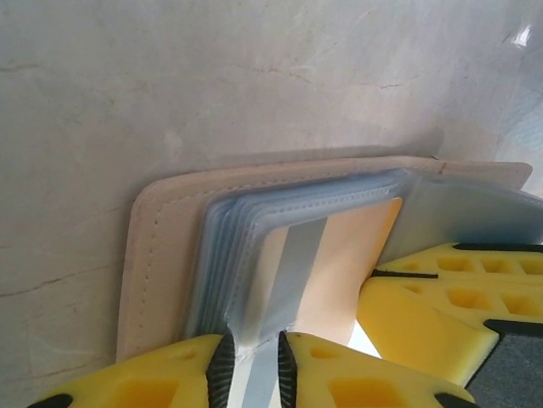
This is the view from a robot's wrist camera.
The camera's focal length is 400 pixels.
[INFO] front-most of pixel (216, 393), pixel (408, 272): Pixel (216, 393)
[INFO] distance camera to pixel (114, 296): 7cm
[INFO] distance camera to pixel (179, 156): 7cm
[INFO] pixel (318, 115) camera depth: 9cm
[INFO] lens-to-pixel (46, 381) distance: 7cm
